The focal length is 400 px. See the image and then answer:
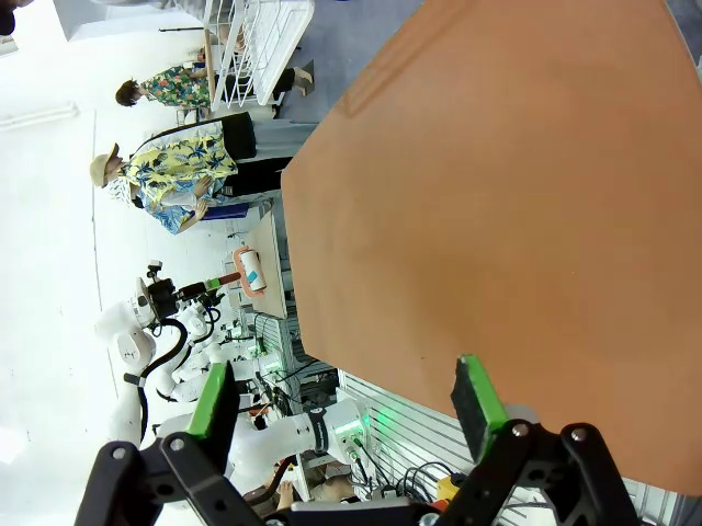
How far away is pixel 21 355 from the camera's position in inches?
117.51

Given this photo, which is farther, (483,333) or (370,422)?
(370,422)

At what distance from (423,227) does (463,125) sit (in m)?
0.171

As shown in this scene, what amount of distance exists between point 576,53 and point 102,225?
416.8cm

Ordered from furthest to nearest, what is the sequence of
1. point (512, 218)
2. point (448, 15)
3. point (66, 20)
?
point (66, 20)
point (448, 15)
point (512, 218)

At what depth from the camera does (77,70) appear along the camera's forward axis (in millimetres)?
2892

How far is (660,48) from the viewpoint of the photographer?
0.210 m

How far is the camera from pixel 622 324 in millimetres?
292

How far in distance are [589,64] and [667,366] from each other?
27.4 centimetres

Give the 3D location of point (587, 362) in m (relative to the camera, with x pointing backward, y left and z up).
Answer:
(-0.332, -0.229, -0.089)

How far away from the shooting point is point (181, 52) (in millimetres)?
3231

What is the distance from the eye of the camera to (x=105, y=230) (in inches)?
135.85

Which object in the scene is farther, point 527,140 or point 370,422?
point 370,422

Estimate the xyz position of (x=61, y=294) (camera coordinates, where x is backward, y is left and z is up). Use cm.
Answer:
(-323.7, 290.7, -23.5)

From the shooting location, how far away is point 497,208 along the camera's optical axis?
43.6 cm

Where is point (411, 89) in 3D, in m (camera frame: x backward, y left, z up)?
(-0.569, -0.093, 0.282)

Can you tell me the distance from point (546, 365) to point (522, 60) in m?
0.329

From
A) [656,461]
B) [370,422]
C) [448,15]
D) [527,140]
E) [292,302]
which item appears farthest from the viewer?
[292,302]

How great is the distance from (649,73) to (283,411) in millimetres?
2223

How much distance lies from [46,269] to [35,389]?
4.132ft

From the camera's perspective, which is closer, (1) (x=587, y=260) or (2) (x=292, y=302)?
(1) (x=587, y=260)

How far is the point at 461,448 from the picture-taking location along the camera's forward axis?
68.0 cm

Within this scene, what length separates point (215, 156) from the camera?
2101 mm
